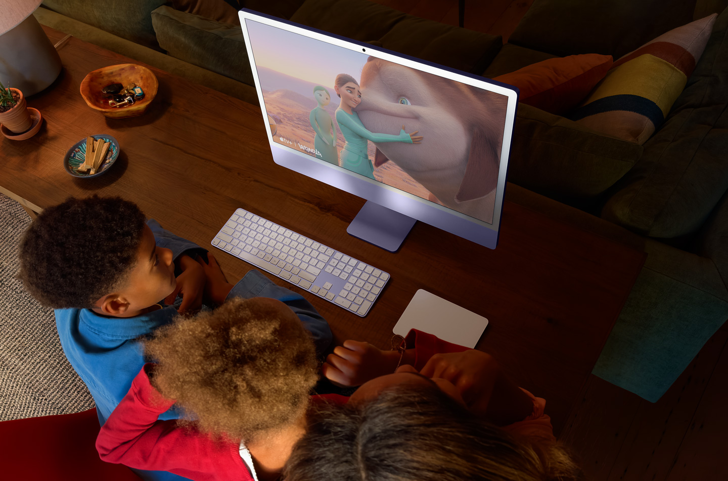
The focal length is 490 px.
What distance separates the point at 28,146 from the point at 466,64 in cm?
160

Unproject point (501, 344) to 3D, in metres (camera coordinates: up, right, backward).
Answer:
(-0.21, 0.28, -0.99)

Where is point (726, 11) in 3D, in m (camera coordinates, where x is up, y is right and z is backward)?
(0.77, 1.22, -1.65)

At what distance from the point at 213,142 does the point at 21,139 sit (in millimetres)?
563

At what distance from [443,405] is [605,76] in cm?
143

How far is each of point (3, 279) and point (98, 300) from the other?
3.82 feet

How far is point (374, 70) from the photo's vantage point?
827 millimetres

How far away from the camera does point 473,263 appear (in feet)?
3.65

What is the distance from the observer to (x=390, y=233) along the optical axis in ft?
3.79

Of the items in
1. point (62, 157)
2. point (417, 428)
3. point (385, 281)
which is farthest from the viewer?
point (62, 157)

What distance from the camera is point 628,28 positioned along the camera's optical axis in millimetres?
2020

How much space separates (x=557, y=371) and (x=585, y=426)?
2.73 feet

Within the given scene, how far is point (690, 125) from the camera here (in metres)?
1.32

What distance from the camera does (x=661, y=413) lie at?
5.31 ft

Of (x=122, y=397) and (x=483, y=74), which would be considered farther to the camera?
(x=483, y=74)

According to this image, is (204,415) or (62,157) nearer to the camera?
(204,415)

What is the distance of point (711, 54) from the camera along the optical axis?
5.03 ft

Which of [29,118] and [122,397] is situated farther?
[29,118]

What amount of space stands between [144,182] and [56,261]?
527 mm

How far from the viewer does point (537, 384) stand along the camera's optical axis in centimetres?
94

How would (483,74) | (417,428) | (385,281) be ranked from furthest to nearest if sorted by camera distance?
1. (483,74)
2. (385,281)
3. (417,428)

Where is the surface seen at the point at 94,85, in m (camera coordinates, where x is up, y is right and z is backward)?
(0.47, -0.81, -1.48)

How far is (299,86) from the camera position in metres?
0.95
